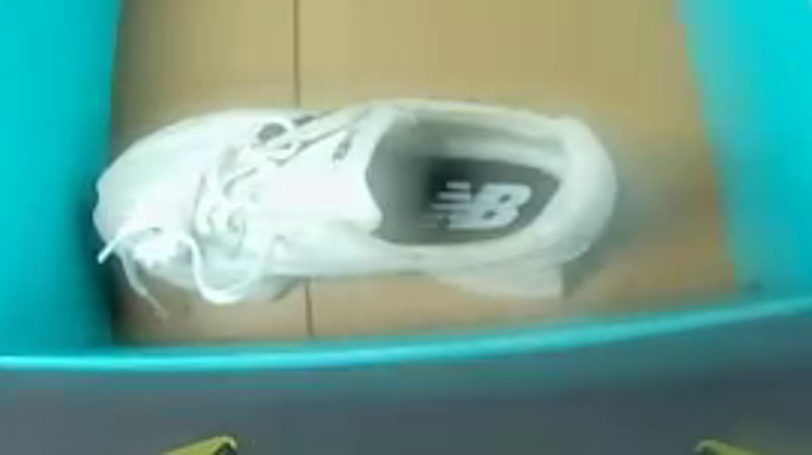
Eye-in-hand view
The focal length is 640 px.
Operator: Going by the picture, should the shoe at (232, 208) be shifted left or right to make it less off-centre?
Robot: Right.
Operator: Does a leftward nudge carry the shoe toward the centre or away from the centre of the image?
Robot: Away from the centre.
